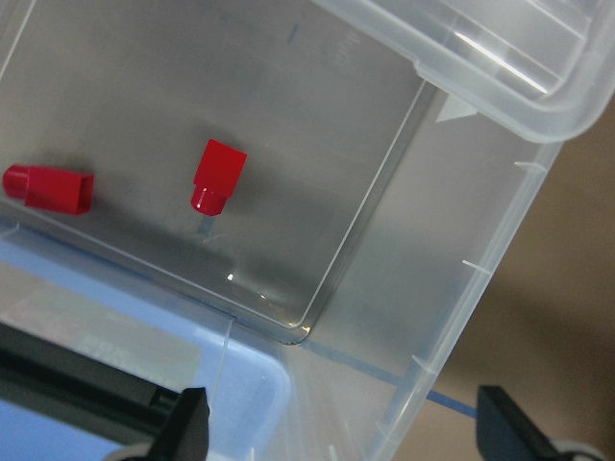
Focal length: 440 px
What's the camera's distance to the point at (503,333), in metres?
Approximately 0.442 m.
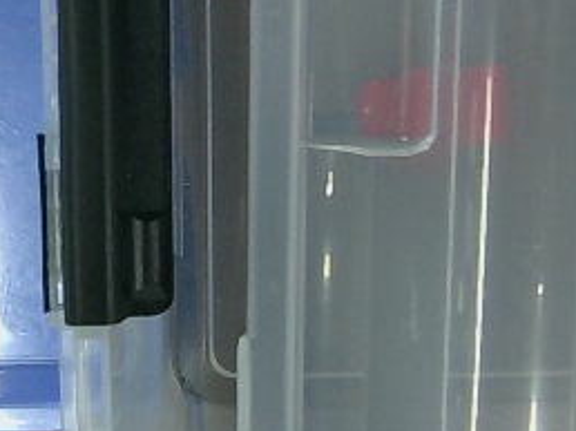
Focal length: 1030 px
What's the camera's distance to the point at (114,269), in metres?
Approximately 0.293 m.
